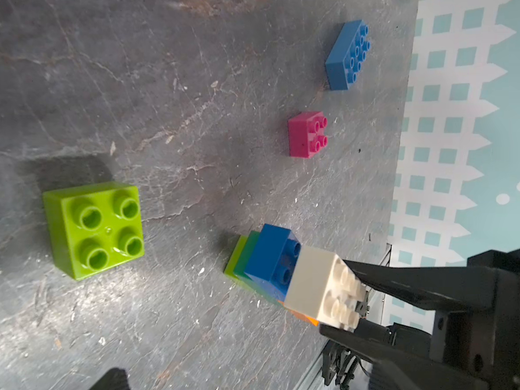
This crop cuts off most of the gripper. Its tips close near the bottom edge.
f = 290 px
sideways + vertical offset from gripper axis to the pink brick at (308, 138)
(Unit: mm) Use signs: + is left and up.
[-54, +31]

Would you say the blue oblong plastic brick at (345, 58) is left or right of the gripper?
right

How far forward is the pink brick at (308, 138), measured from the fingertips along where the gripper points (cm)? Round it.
20

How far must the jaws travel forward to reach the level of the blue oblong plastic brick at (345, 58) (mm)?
265

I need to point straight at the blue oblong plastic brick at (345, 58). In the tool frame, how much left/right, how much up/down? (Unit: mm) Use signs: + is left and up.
[-98, +90]

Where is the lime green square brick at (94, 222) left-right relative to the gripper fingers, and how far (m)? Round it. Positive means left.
+0.06

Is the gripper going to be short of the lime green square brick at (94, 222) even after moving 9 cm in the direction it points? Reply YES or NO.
NO

